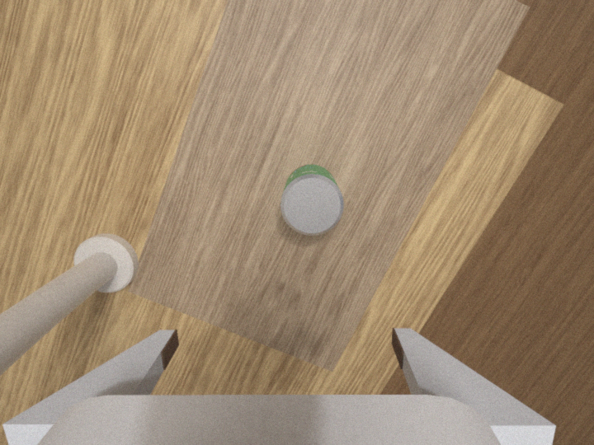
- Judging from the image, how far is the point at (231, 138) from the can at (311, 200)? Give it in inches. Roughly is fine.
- 7 in
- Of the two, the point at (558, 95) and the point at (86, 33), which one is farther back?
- the point at (558, 95)
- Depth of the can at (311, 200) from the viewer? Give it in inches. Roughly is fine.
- 17 in
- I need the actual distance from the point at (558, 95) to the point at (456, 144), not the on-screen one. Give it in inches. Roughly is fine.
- 45 in
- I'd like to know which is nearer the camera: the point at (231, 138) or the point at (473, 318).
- the point at (231, 138)
